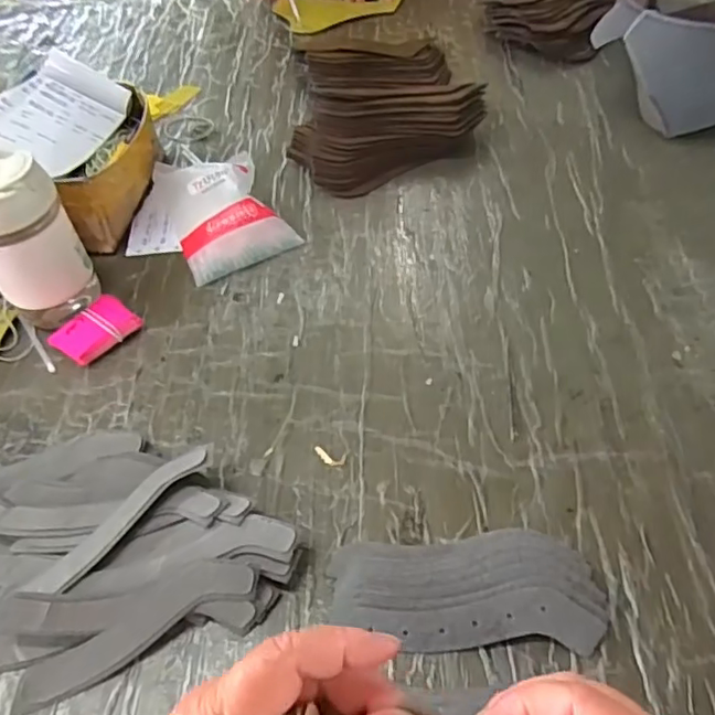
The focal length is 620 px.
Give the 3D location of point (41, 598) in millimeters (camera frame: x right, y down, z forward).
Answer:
(-204, 155, 400)

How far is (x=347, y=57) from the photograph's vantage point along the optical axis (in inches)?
31.84

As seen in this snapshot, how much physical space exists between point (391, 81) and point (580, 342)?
0.432m

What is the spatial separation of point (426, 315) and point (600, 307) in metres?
0.162

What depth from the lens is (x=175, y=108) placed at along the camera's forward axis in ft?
2.691

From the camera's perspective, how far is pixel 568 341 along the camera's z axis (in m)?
0.555

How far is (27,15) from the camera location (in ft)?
3.316

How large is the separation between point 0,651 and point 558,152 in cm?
71.5

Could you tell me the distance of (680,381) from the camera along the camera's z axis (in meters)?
0.522

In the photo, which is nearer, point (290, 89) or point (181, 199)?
point (181, 199)

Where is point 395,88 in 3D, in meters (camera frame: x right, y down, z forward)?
(0.046, -0.324, 0.749)

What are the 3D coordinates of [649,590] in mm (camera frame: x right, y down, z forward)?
(195, 156, 415)

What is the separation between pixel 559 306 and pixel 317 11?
679 mm

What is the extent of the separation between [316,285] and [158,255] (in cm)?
17.6

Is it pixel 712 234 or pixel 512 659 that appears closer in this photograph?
pixel 512 659

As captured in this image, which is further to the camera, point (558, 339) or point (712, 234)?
point (712, 234)

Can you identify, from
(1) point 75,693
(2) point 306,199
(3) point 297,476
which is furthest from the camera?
(2) point 306,199

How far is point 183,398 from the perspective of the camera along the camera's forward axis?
536 mm

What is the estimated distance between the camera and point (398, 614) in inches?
15.83

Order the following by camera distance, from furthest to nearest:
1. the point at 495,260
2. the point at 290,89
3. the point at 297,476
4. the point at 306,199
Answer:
the point at 290,89 > the point at 306,199 > the point at 495,260 > the point at 297,476

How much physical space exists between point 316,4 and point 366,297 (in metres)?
0.630

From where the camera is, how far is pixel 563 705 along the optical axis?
21.9cm

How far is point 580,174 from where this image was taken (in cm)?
70.2
